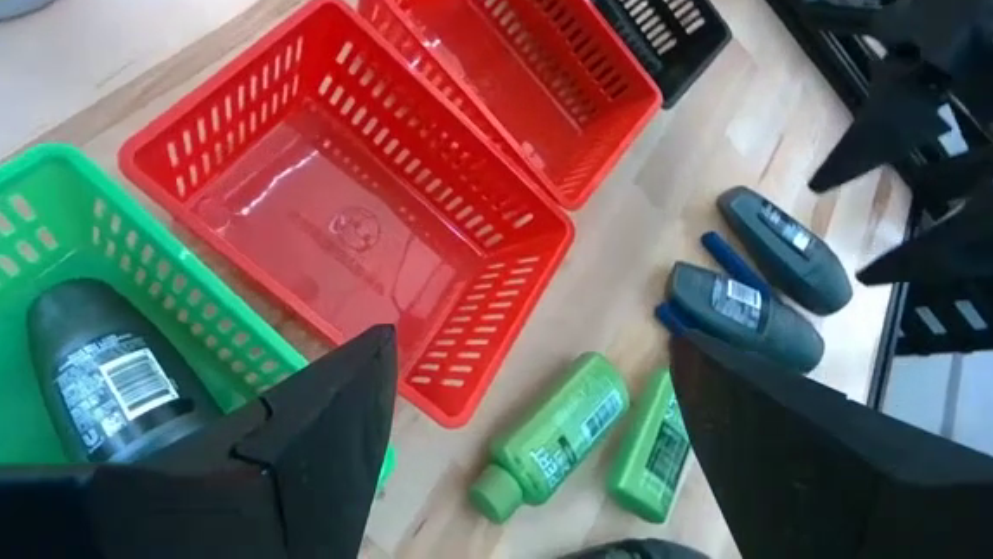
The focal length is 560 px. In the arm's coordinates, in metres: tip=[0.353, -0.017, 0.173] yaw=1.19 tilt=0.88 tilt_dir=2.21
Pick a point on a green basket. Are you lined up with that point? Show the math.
Green basket: at (32, 265)
Spot straight below the gripper: (305, 413)
Gap right in the picture: about -0.104 m
Gap up in the picture: about 0.045 m
Picture right, in the arm's axes = (cos(yaw), sin(yaw)) = (cos(1.19), sin(1.19)) = (0.372, 0.928)
Picture up, in the arm's axes = (-sin(yaw), cos(yaw)) = (-0.928, 0.372)
Move = gap right * picture right + gap up * picture up = -0.104 * (0.372, 0.928) + 0.045 * (-0.928, 0.372) = (-0.080, -0.080) m
New position = tip + move = (0.353, -0.017) + (-0.080, -0.080) = (0.273, -0.097) m
Distance to move = sqrt((-0.080)^2 + (-0.080)^2) = 0.113 m
Lined up (within 0.02 m)? 0.113 >= 0.02, so no
